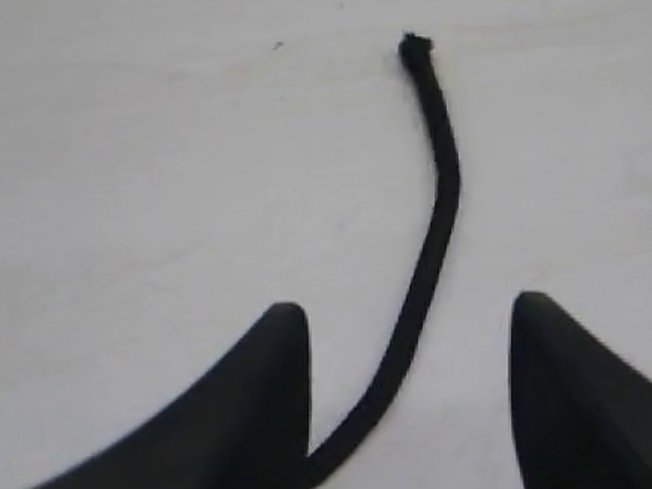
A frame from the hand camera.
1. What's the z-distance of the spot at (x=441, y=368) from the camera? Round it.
From the viewpoint of this photo, the spot at (x=441, y=368) is 21 cm away.
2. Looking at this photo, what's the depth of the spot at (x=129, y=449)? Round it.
The distance between the lens and the spot at (x=129, y=449) is 8 cm.
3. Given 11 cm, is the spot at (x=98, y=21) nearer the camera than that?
no
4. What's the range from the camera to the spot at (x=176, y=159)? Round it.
As far as I can tell, the spot at (x=176, y=159) is 24 cm from the camera.
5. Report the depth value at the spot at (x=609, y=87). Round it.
The estimated depth of the spot at (x=609, y=87) from the camera is 24 cm.
